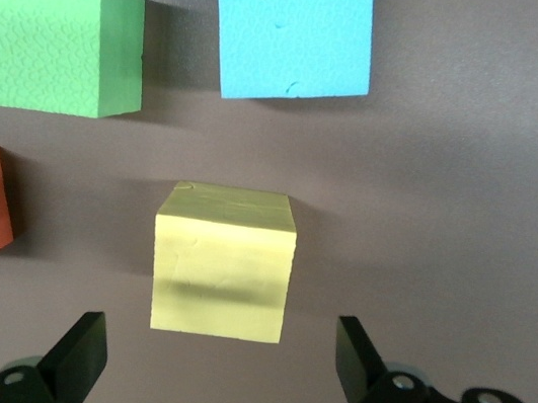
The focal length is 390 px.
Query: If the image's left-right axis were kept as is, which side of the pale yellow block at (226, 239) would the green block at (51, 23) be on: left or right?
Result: left
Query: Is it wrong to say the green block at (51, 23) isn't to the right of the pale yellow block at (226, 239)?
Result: no
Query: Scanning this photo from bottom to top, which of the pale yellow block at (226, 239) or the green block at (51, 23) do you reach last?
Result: the green block
